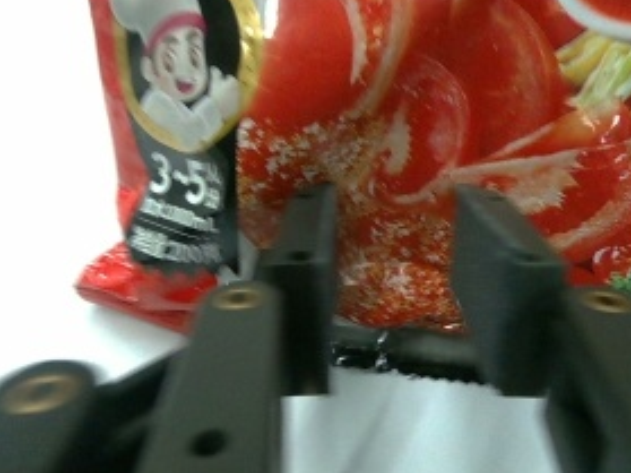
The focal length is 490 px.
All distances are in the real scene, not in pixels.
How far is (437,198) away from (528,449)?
5.9 centimetres

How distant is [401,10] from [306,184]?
0.143 feet

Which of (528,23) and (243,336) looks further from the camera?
(528,23)

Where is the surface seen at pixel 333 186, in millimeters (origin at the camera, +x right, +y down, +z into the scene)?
(4, -10, 104)

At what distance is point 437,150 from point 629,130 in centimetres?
4.4

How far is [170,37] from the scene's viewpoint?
11.1cm

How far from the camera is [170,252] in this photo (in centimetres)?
10.6

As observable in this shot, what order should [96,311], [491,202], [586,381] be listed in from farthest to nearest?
[96,311], [491,202], [586,381]

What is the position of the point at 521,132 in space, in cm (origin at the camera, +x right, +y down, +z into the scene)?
(4.9, -2.5, 11.2)

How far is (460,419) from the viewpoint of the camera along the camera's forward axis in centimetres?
11.0

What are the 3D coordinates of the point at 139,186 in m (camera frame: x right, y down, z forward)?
(-0.038, -0.011, 0.111)

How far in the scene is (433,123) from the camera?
0.115 m

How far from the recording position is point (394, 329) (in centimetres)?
10.8

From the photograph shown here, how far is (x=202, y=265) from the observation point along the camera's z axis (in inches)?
4.18

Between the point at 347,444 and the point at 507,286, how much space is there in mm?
58

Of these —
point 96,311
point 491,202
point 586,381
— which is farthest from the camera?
point 96,311

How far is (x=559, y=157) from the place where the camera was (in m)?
0.106

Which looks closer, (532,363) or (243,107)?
(532,363)

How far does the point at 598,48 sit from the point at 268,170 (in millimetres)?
79

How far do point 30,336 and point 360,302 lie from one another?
0.293ft

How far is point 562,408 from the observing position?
0.069 metres

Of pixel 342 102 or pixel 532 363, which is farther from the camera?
pixel 342 102

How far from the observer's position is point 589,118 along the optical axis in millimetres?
107
